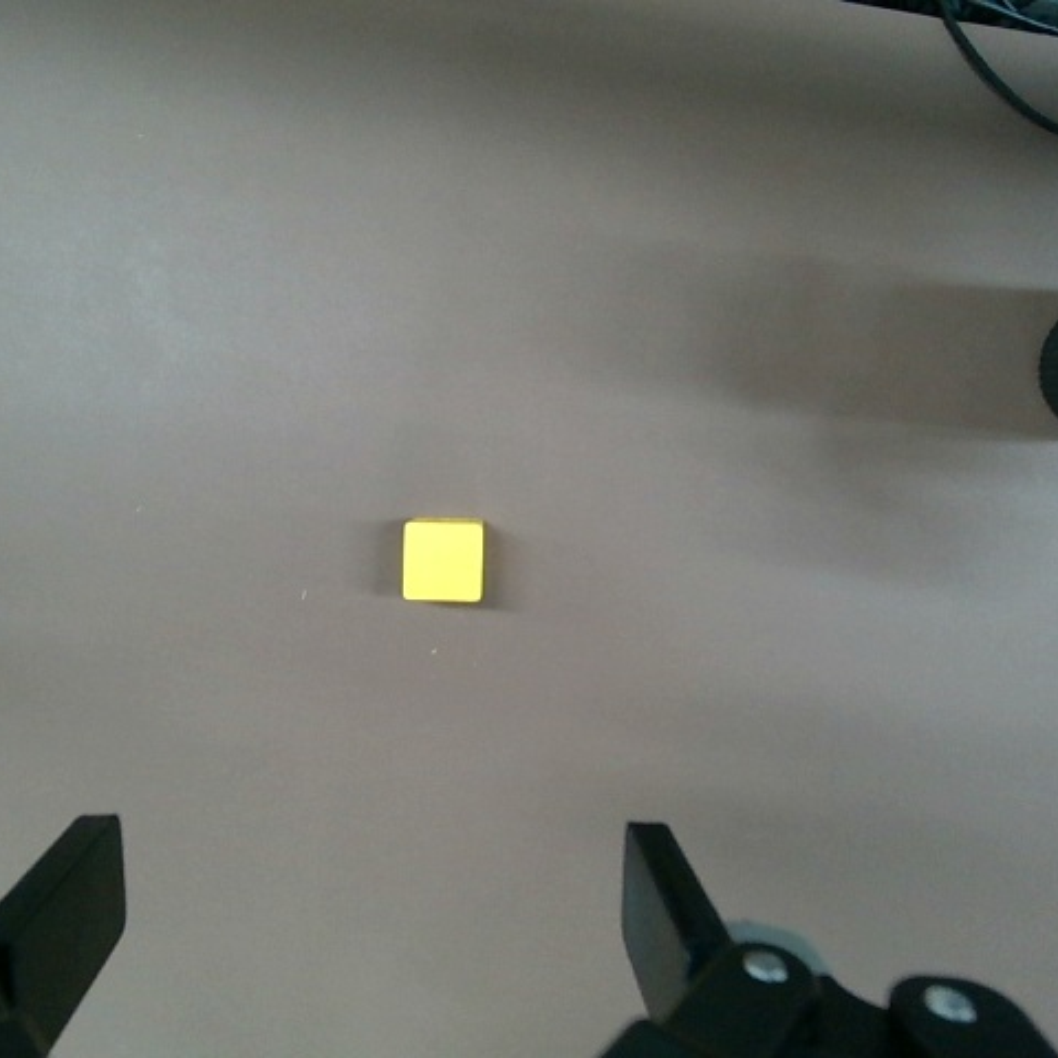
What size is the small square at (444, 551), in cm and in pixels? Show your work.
Physical size ≈ 5.2 cm
Endpoints: (444, 519), (444, 600)
Size in pixels = 600 - 519 = 81 px
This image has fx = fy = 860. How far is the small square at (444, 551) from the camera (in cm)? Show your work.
Distance from the camera = focal length · physical size / size in pixels = 860 · 5.2 / 81 = 55.2 cm
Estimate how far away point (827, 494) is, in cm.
57.3
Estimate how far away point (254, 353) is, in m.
0.59
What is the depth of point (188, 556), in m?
0.60
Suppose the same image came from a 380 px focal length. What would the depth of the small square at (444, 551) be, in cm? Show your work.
Distance from the camera = focal length · physical size / size in pixels = 380 · 5.2 / 81 = 24.4 cm
